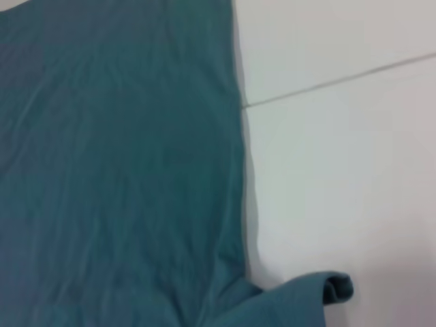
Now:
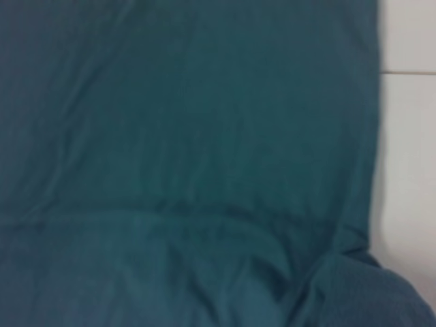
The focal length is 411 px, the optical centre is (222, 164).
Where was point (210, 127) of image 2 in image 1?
[98, 199]
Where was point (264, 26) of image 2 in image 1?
[139, 98]
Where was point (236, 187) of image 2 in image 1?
[124, 249]
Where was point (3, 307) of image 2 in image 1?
out of view
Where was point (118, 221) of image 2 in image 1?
[17, 314]
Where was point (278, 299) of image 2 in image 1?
out of view
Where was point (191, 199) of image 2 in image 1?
[83, 274]
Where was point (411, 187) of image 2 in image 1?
[279, 203]
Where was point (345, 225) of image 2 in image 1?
[223, 257]
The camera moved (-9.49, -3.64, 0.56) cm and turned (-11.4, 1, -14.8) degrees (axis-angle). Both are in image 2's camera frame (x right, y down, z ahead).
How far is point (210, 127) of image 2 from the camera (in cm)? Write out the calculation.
Match in image 1: (98, 199)
Lens distortion: small
Corrected for the turn = (98, 199) rotated by (11.4, -1, 14.8) degrees = (95, 83)
Parallax in x = 95 - 210 = -115 px
Pixels from centre = 95 - 222 = -127 px
Depth = (focal length * move right - pixels from centre * move ahead) / parallax = (411 * (-9.49) - (-127) * 0.56) / (-115) = (-3900.39 - (-71.12)) / (-115) = -3829.27 / (-115) = 33.3 cm
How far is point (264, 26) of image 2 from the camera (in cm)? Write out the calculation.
Match in image 1: (139, 98)
Lens distortion: small
Corrected for the turn = (139, 98) rotated by (11.4, -1, 14.8) degrees = (158, -11)
Parallax in x = 158 - 264 = -106 px
Pixels from centre = 158 - 222 = -64 px
Depth = (focal length * move right - pixels from centre * move ahead) / parallax = (411 * (-9.49) - (-64) * 0.56) / (-106) = (-3900.39 - (-35.84)) / (-106) = -3864.55 / (-106) = 36.5 cm
